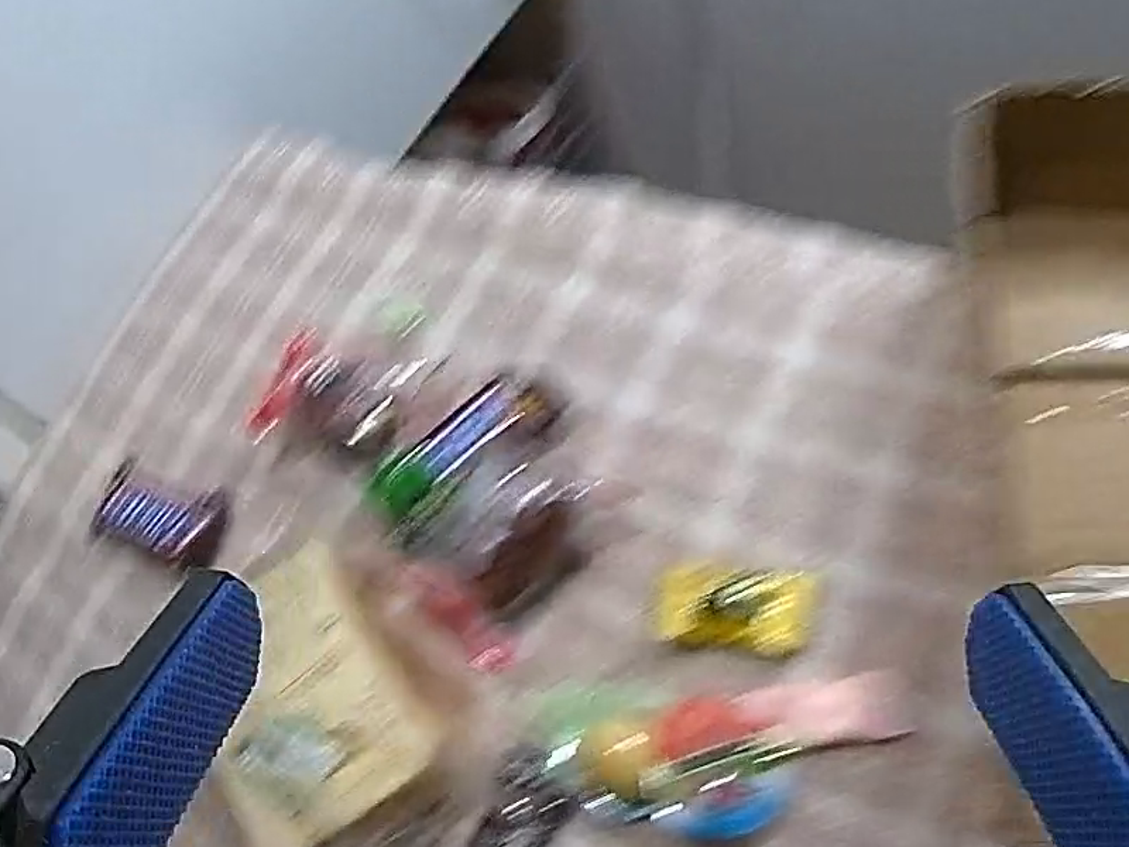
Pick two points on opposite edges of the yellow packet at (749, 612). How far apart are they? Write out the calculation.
Physical size ~ 5.2 cm
Edge pixels: (652, 605), (814, 618)
Apparent size = sqrt((814 - 652)**2 + (618 - 605)**2) = 163 px
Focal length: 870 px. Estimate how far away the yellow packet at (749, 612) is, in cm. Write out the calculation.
Depth = focal length * physical size / apparent size = 870 * 5.2 / 163 = 27.8 cm
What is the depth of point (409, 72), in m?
0.636
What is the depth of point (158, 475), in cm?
36.6
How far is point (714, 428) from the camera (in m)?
0.312
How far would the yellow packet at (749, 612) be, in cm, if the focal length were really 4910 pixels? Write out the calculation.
Depth = focal length * physical size / apparent size = 4910 * 5.2 / 163 = 156.6 cm
